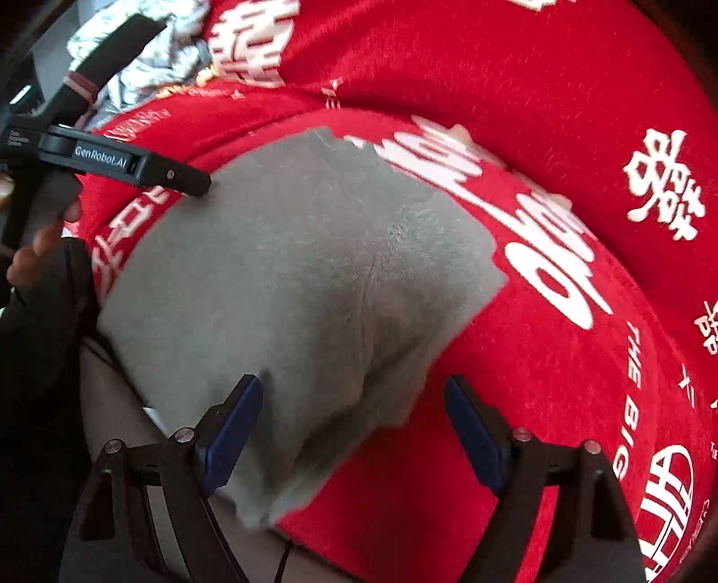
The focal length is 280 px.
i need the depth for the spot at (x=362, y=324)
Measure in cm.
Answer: 13 cm
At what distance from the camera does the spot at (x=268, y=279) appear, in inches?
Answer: 6 in
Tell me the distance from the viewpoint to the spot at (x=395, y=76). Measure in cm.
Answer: 33 cm
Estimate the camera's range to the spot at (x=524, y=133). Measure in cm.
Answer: 28 cm
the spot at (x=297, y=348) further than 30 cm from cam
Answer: no
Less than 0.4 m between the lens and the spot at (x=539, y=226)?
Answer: yes
